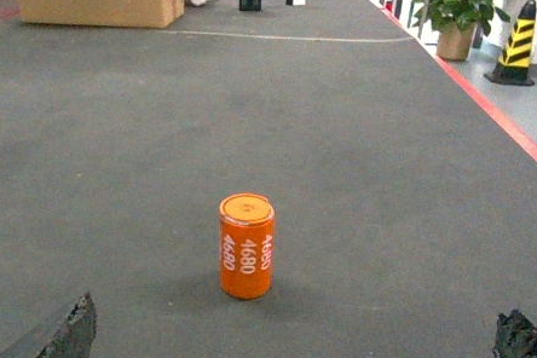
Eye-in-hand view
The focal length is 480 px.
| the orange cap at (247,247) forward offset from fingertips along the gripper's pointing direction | 24.1 cm |
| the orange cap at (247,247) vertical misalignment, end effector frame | 16.1 cm down |
